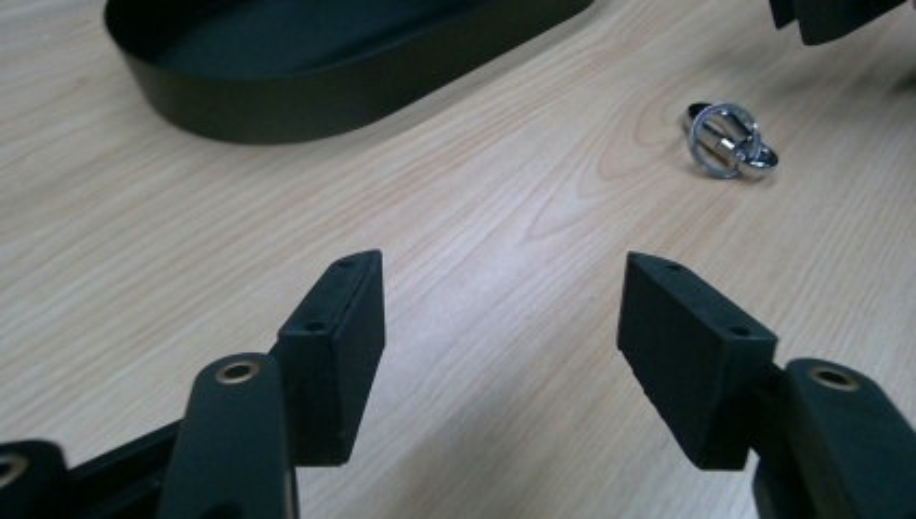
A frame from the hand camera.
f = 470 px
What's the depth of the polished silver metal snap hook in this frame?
about 7.8 inches
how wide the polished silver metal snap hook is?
about 1.1 inches
